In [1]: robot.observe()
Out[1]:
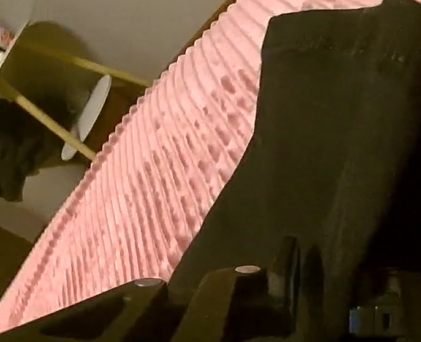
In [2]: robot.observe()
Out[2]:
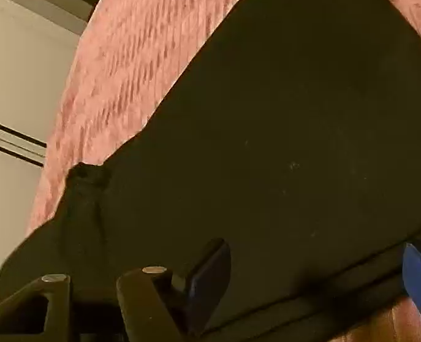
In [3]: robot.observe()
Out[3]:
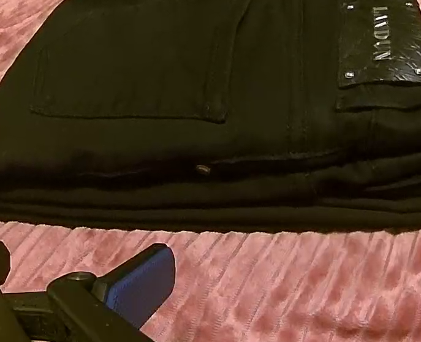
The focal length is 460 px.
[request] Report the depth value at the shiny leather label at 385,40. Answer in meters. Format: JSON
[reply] {"result_m": 0.261}
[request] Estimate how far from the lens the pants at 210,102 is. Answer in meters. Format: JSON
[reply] {"result_m": 0.260}
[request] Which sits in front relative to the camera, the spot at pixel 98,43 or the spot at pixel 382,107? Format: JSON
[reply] {"result": "spot at pixel 382,107"}
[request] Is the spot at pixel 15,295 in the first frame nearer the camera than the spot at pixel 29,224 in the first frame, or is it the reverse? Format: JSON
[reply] {"result": "spot at pixel 15,295 in the first frame"}
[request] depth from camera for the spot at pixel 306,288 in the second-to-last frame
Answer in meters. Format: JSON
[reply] {"result_m": 0.189}
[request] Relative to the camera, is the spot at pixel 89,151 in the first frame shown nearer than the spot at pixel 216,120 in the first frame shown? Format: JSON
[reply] {"result": false}
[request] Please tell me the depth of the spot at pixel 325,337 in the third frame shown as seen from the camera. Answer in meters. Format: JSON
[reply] {"result_m": 0.199}
